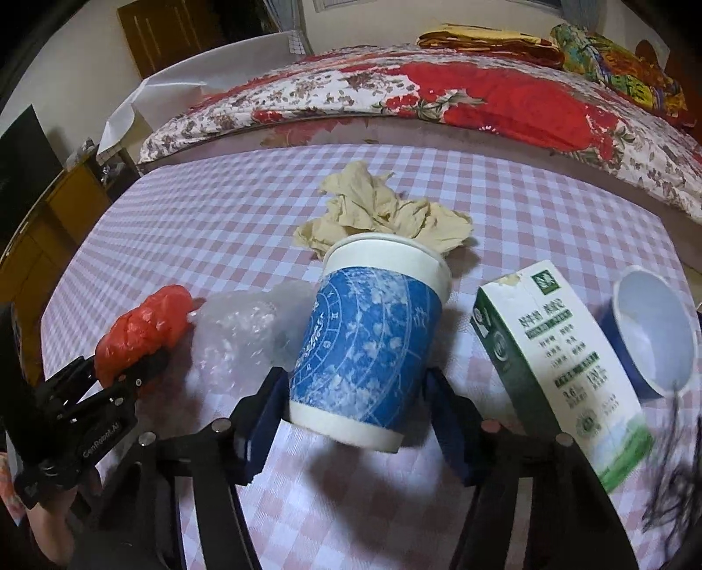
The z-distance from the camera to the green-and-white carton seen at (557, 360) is 10 centimeters.
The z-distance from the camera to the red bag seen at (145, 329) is 16 centimeters.
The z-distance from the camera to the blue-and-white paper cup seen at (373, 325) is 10 centimeters.
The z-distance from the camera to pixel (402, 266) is 10 centimeters.
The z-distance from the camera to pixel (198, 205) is 32 centimeters.
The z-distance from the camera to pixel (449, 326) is 16 centimeters.
